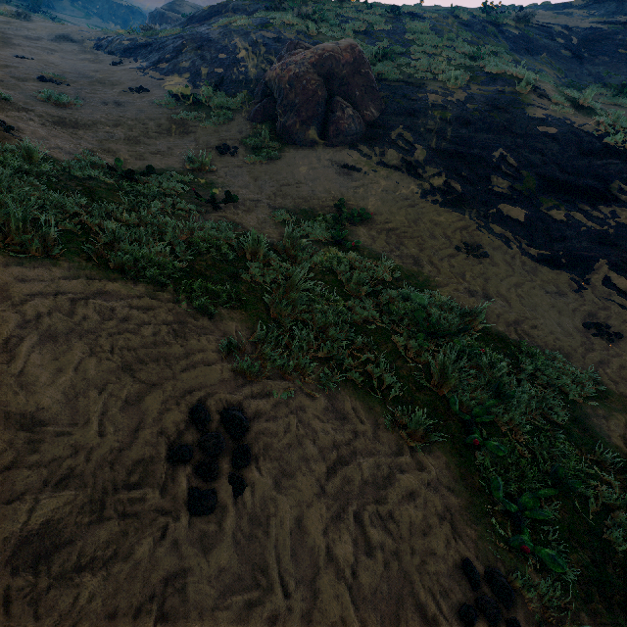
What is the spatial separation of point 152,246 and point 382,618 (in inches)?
162

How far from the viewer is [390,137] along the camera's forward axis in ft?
32.0

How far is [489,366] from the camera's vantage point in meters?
3.94

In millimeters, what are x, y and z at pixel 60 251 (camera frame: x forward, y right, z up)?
(2906, -2348, 577)

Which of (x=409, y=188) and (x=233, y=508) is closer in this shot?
(x=233, y=508)

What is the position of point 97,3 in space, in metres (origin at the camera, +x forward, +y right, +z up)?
(44.81, -30.88, 44.32)

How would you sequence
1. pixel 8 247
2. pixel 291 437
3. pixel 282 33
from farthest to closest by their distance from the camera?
pixel 282 33 > pixel 8 247 > pixel 291 437

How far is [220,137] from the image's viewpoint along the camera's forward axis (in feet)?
30.4

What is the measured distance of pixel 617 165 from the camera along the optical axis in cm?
849

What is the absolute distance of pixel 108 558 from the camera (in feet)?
5.00

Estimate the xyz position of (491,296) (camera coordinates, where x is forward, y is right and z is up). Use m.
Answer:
(5.89, 3.34, 0.32)

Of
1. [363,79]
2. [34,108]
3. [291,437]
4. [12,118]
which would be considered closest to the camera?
[291,437]

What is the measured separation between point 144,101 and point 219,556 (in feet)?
44.4

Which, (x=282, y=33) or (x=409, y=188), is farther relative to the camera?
(x=282, y=33)

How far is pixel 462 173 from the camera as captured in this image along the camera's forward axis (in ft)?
28.5

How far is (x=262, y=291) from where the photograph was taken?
13.4 ft

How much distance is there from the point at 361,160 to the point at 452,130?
3135 millimetres

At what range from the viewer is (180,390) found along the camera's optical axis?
241cm

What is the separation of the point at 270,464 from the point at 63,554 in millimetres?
1158

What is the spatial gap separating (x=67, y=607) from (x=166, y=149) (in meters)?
8.81

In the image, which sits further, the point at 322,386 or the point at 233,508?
the point at 322,386

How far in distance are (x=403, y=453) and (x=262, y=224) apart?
4572 mm

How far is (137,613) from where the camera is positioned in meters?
1.42
